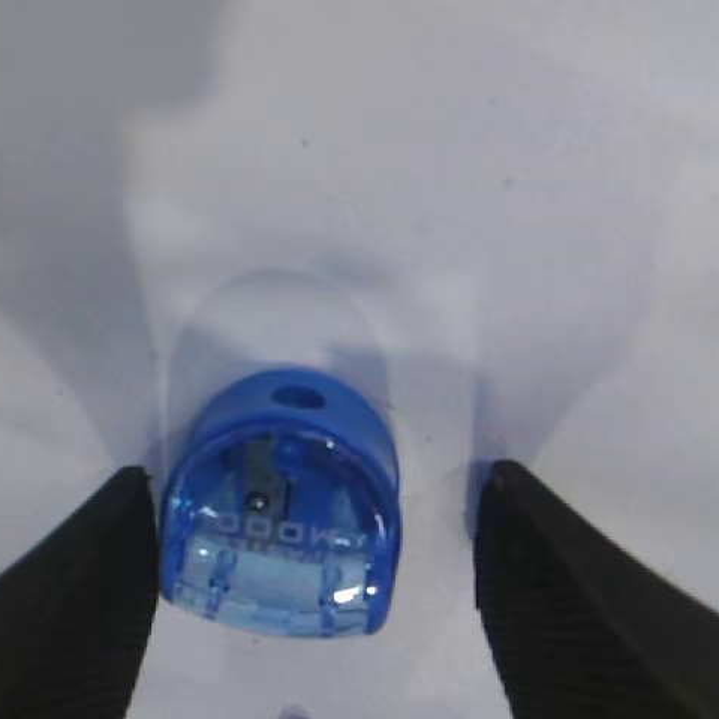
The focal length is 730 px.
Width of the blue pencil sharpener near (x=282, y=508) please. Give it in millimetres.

Approximately 35 mm

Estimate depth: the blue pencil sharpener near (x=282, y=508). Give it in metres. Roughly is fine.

Approximately 0.11 m

